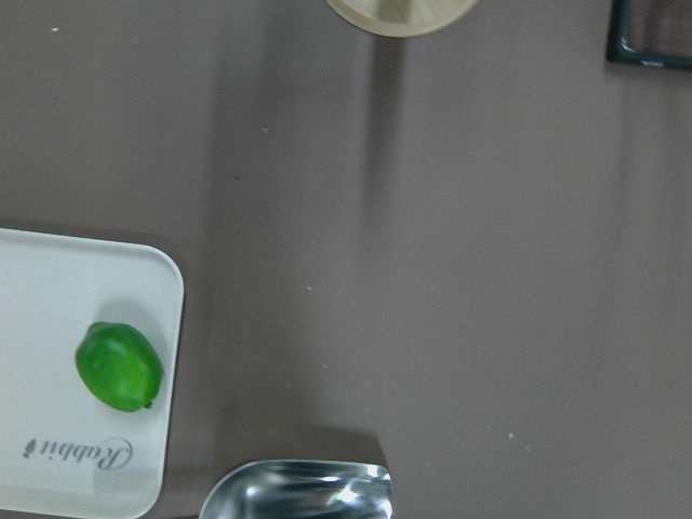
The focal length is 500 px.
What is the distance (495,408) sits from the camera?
0.402 m

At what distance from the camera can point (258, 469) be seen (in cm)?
37.4

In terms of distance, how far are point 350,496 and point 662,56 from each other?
0.420 meters

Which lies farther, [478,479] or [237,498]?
[478,479]

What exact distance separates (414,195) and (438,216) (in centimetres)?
2.5

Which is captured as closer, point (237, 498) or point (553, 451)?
point (237, 498)

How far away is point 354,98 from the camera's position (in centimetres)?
39.1

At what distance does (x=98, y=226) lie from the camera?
1.290ft

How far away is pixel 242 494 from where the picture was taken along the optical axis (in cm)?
37.7

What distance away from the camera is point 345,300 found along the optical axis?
1.305 feet

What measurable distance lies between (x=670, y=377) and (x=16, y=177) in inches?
21.44

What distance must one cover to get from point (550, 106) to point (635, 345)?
20.2cm

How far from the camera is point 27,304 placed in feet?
1.293

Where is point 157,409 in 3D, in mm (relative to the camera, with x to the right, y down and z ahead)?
(-151, 121, 398)

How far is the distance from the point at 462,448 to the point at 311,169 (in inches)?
9.99

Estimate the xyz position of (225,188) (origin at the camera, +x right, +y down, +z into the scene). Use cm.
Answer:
(-9.6, -5.5, 39.3)

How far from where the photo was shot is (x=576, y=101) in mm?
392

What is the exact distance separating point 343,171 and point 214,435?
235 millimetres

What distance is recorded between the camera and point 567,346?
15.75 inches

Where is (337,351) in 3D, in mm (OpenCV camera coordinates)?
(-8, 75, 399)
